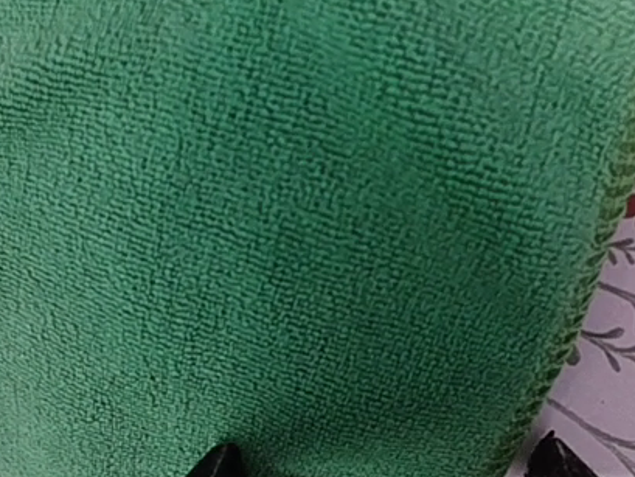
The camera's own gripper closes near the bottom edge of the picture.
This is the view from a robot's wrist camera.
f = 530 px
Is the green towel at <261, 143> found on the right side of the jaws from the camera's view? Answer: No
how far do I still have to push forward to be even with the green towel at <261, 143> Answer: Approximately 1.2 centimeters
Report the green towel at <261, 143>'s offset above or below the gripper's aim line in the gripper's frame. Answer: 6.1 centimeters up
